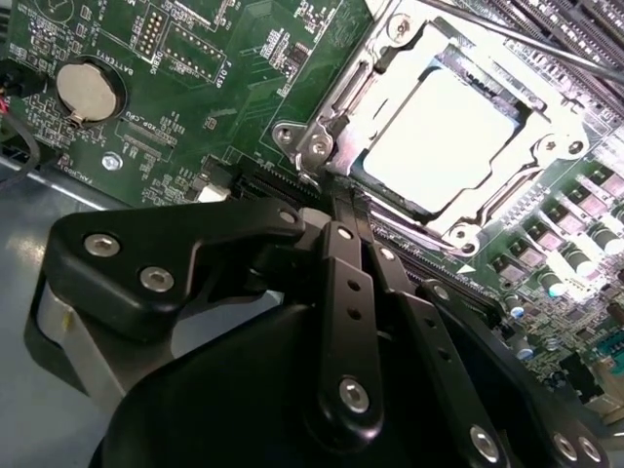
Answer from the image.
Question: Okay, the cpu at 445,136 versus point 454,404: which one's closer to the camera? Reply in plain English.
Answer: It looks like point 454,404 is nearer.

Question: Does the round coin battery at 86,91 lie beyond 18cm of the camera? Reply YES or NO.
Answer: NO

Question: Out of point 298,441 and point 51,55, which one is the farther away? Reply in plain English.
Answer: Point 51,55, I'd say.

